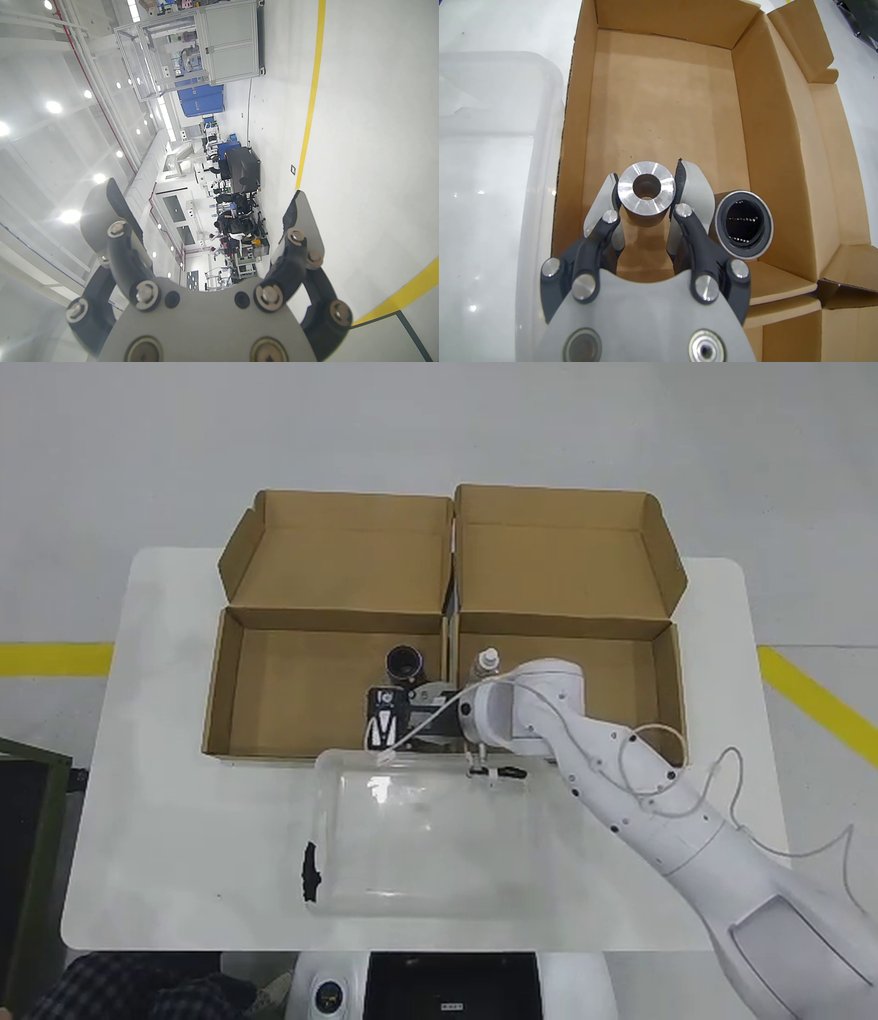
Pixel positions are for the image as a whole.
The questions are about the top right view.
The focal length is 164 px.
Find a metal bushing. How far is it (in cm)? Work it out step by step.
Location: (631, 201)
Edge pixels: (623, 205), (673, 179)
Size in pixels = sqrt((673 - 623)^2 + (205 - 179)^2) = 56 px
True size: about 3.6 cm
Distance from the camera = focal length * true size / size in pixels = 164 * 3.6 / 56 = 10.5 cm
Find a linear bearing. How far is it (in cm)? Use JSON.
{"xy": [742, 223], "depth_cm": 13.9}
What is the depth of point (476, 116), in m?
0.14
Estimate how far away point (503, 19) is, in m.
0.20
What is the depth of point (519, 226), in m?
0.16
